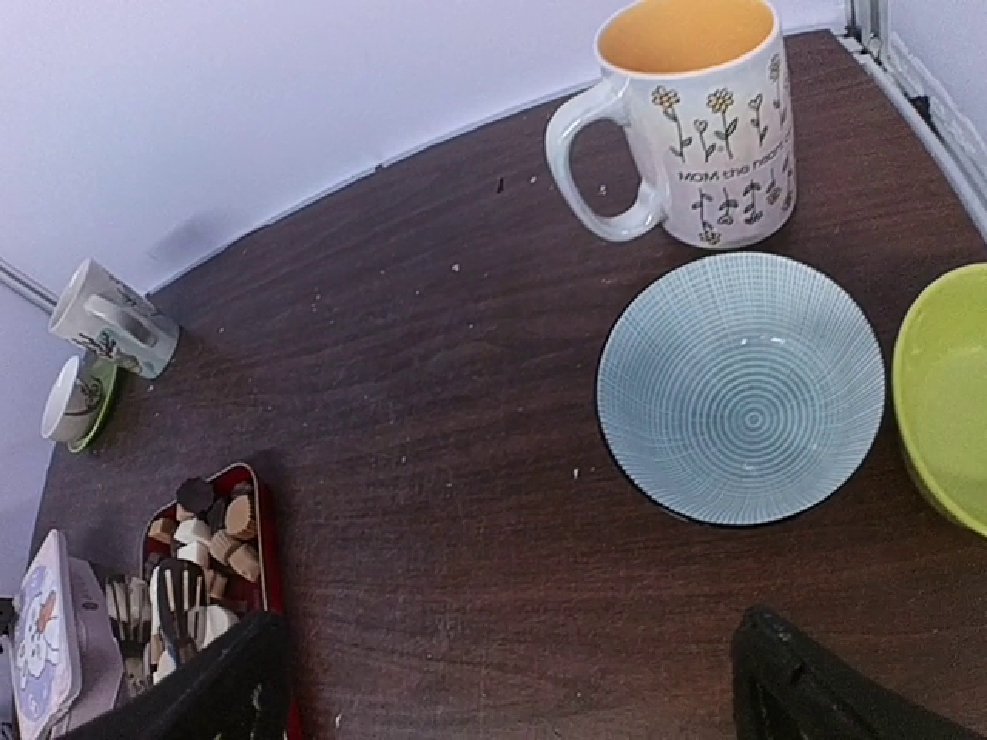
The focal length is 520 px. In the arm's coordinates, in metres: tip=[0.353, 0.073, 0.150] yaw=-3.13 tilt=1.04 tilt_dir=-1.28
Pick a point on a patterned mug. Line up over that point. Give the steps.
Patterned mug: pixel (700, 107)
Where the gripper would land: (649, 646)
Offset right in the image ≈ 0.075 m
Offset up in the image ≈ 0.181 m
Image right, in the arm's axes = (cos(yaw), sin(yaw)) = (cos(-3.13), sin(-3.13)) = (-1.000, -0.012)
Image up, in the arm's axes = (-sin(yaw), cos(yaw)) = (0.012, -1.000)
Move = offset right × image right + offset up × image up = 0.075 × (-1.000, -0.012) + 0.181 × (0.012, -1.000) = (-0.073, -0.182) m
Target = tip + move = (0.353, 0.073) + (-0.073, -0.182) = (0.280, -0.109) m
Length of the move = √((-0.073)² + (-0.182)²) = 0.196 m
Lined up before moving (within 0.02 m)? 0.196 ≥ 0.02, so no
